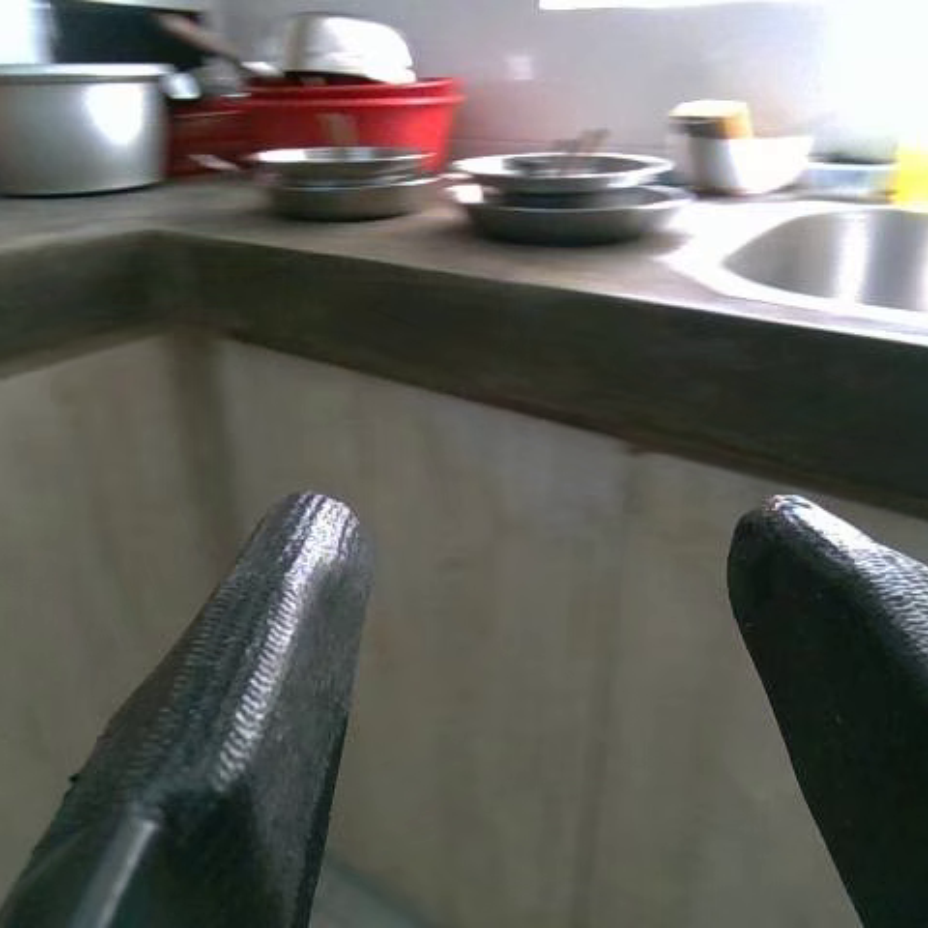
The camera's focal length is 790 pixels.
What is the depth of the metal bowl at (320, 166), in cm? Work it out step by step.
Physical size ≈ 13.6 cm
Opposite edges: (260, 166), (420, 166)
Size in pixels = 420 - 260 = 160 px
Distance from the camera = focal length × physical size / size in pixels = 790 × 13.6 / 160 = 67.2 cm
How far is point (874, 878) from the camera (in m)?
0.070
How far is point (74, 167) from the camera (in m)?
0.809
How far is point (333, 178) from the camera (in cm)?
64.9
